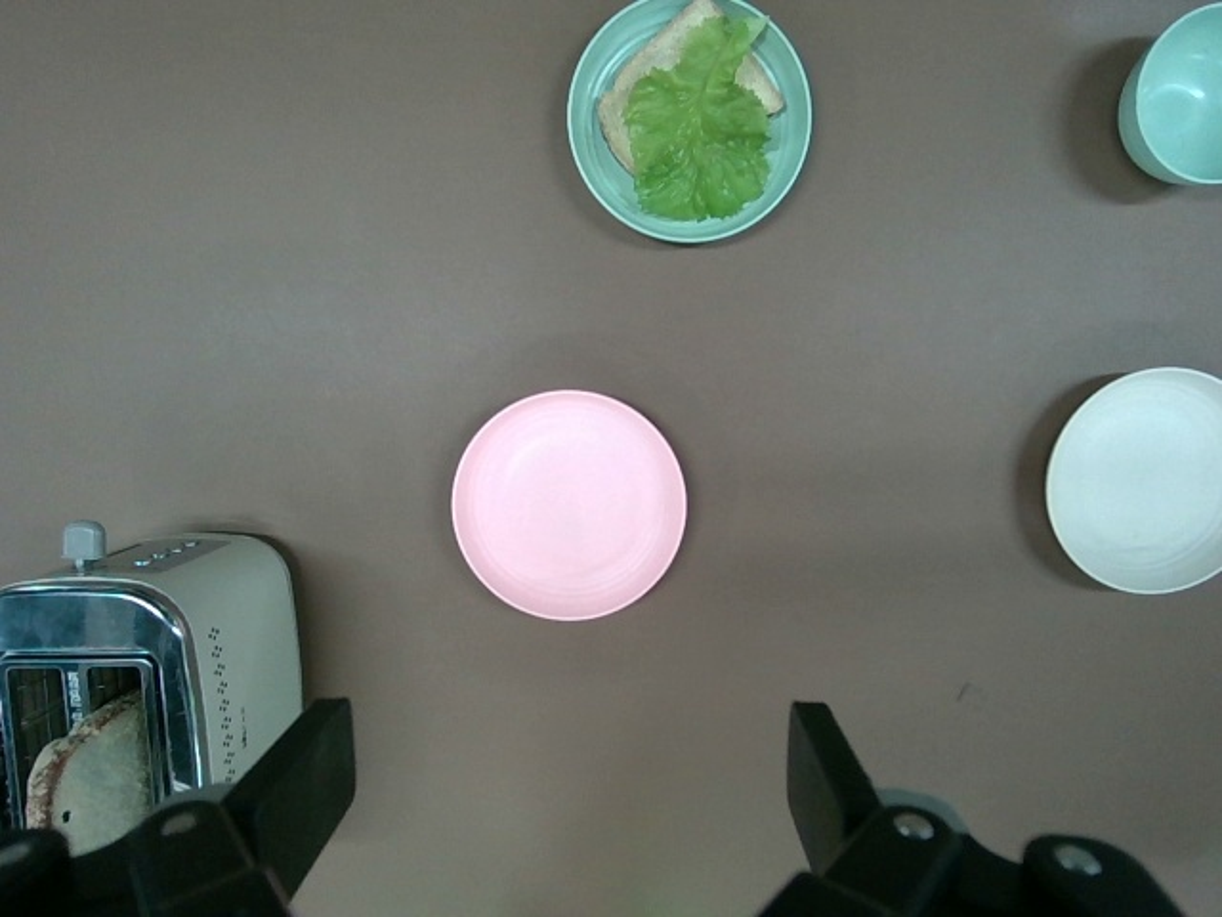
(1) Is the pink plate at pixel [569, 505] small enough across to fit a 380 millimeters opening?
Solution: Yes.
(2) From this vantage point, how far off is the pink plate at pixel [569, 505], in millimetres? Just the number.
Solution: 647
